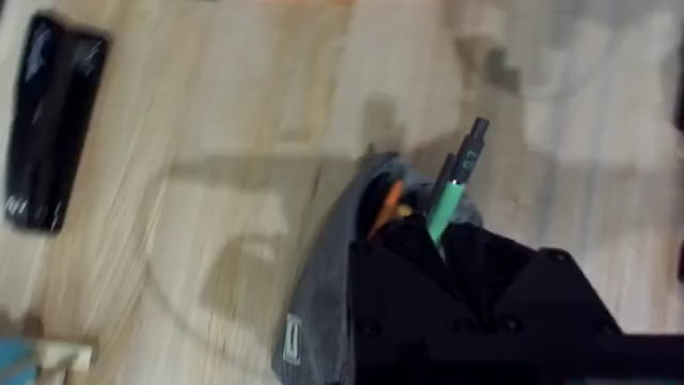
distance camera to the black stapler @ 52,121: 0.325 m
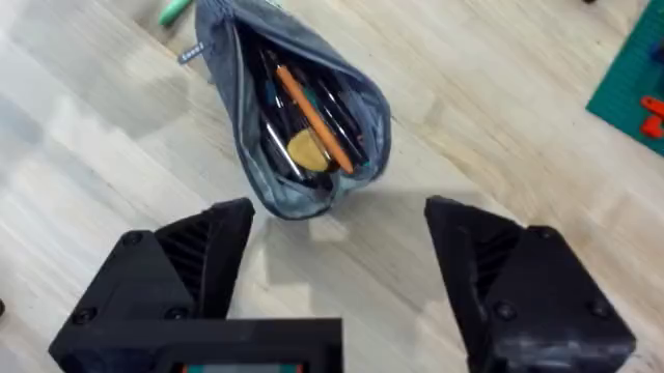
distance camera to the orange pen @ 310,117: 0.341 m
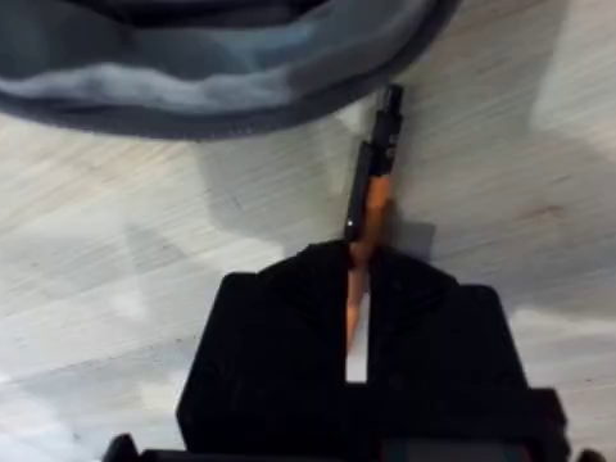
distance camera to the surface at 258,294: 0.152 m
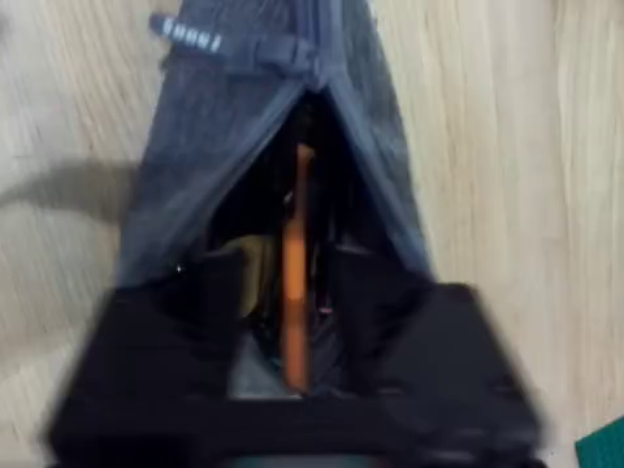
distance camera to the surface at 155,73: 0.224 m
